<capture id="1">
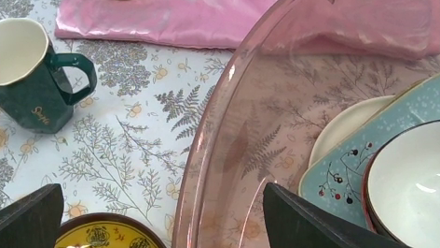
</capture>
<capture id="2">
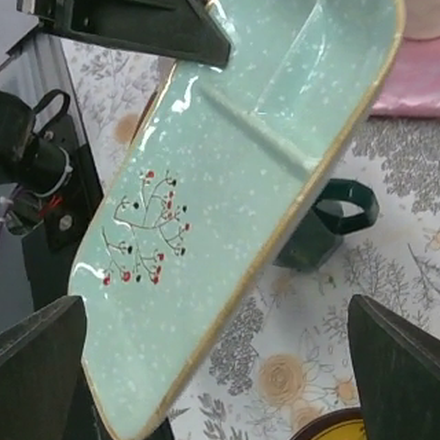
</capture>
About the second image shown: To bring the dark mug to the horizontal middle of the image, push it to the left.
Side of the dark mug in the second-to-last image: left.
